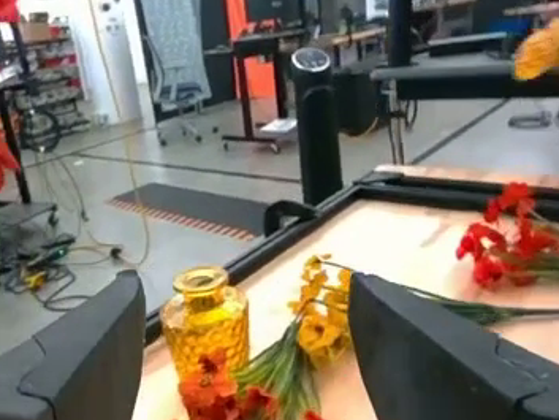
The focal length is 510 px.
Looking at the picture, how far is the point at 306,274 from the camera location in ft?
1.575

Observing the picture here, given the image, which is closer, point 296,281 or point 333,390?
point 333,390

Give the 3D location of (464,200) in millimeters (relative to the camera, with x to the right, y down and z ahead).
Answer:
(252, -13, 753)

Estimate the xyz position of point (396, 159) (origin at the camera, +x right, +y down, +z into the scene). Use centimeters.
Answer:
(28.7, -12.7, 134.1)

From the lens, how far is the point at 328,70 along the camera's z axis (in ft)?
5.432

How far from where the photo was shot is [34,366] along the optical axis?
62mm

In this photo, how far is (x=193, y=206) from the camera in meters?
3.486

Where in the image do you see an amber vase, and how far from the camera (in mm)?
(209, 317), 396 mm

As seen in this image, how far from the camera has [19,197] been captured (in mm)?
3735

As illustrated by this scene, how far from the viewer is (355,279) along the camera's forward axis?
10.8cm

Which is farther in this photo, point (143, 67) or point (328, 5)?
point (143, 67)

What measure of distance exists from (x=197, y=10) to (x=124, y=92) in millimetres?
1264

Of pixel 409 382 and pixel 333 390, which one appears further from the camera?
pixel 333 390

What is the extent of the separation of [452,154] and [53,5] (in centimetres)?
437.3

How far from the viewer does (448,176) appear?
0.856m

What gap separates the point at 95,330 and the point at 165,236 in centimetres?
304.7

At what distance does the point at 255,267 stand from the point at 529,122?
4.250 metres

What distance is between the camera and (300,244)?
0.690 m
